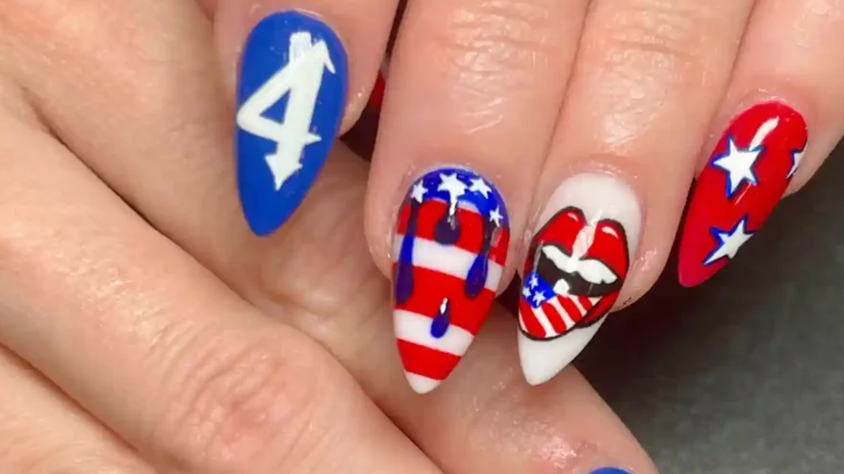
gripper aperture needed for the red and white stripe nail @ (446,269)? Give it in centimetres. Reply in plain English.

I'd estimate 1.0 cm.

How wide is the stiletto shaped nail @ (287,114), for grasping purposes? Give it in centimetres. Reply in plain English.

That'd be about 1.0 cm.

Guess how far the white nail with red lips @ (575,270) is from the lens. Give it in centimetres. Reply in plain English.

About 16.7 cm.

